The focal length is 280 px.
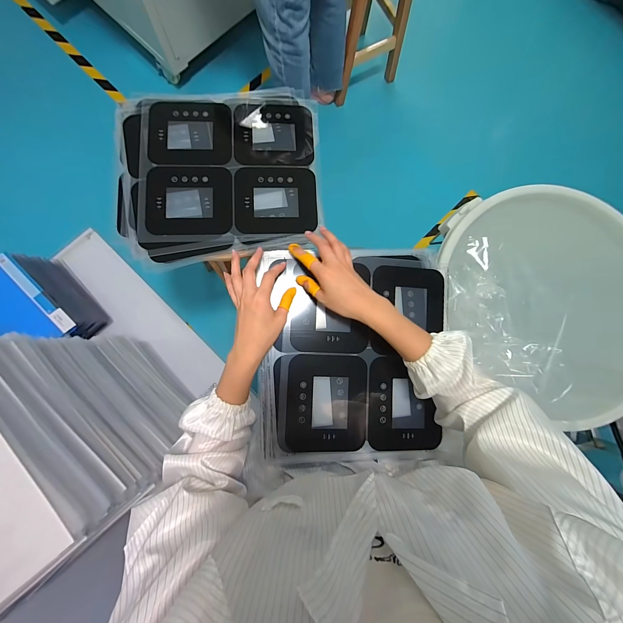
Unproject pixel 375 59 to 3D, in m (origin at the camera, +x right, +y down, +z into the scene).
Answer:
(0.281, -1.098, 1.240)

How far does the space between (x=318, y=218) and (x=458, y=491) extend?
441 millimetres

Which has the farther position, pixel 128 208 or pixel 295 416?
pixel 128 208

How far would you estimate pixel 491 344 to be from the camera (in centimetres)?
67.9

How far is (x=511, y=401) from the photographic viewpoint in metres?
0.35

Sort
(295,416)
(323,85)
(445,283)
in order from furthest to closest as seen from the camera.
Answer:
(323,85)
(445,283)
(295,416)

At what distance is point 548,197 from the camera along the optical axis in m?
0.70

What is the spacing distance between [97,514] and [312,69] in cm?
145.0

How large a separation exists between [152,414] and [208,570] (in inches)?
24.36

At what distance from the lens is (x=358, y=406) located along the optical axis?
0.45 metres

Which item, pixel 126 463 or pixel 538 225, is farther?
pixel 538 225

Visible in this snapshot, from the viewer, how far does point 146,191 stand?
501 millimetres

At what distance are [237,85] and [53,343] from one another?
1.26 meters

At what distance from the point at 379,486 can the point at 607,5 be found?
93.15 inches

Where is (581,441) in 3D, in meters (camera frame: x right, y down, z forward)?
(0.967, 0.466, 1.018)

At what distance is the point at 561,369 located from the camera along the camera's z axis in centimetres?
65.1

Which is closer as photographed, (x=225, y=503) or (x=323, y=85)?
(x=225, y=503)

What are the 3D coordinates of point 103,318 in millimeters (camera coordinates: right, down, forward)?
(-788, 27, 1076)

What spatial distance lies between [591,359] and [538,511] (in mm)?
597

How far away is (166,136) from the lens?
1.700ft

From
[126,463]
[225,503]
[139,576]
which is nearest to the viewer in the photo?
[139,576]

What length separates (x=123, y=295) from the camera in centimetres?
126.3

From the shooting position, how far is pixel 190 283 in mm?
1073
